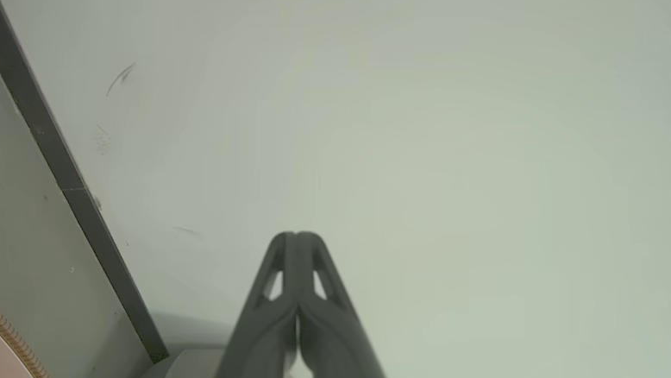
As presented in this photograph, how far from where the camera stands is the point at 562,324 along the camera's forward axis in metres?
0.747

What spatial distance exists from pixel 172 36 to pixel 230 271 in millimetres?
398

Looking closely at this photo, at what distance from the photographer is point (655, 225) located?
633mm

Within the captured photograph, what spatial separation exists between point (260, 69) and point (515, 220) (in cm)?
42.2

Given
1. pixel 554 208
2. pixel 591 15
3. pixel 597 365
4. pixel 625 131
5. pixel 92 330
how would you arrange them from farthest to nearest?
pixel 597 365 > pixel 92 330 > pixel 554 208 > pixel 625 131 > pixel 591 15

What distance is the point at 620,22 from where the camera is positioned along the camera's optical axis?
0.483 m

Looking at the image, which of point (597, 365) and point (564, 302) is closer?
point (564, 302)

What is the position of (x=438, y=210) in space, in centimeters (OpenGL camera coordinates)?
(14.9, -3.2, -63.6)

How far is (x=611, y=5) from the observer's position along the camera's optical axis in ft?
1.554

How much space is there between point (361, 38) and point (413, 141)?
0.508ft

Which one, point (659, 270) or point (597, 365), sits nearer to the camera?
point (659, 270)

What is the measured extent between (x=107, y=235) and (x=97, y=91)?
262 mm

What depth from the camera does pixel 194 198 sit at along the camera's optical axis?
0.644 metres

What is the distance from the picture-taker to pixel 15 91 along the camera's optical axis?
1.794 ft

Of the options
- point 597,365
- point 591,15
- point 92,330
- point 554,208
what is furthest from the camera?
point 597,365

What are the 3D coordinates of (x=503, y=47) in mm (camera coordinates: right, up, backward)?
(194, 163, -505)

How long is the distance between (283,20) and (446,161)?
283 millimetres

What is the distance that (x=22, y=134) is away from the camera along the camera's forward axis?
571 millimetres

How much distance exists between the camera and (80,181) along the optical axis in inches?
24.81

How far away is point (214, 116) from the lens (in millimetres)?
567

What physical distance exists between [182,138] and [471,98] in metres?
0.390

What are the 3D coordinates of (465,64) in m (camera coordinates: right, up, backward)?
(0.154, 0.148, -0.518)

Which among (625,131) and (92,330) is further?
(92,330)
